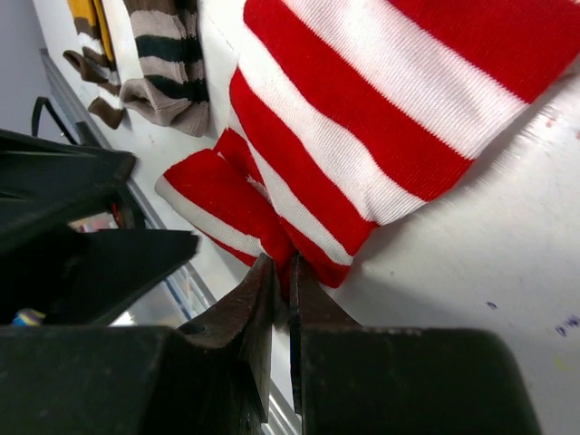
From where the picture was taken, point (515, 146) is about 2.9 inches away.
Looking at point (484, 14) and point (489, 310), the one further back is point (489, 310).
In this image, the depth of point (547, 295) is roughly 3.1 inches.
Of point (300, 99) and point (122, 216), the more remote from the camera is point (122, 216).
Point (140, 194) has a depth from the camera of 13.9 inches.
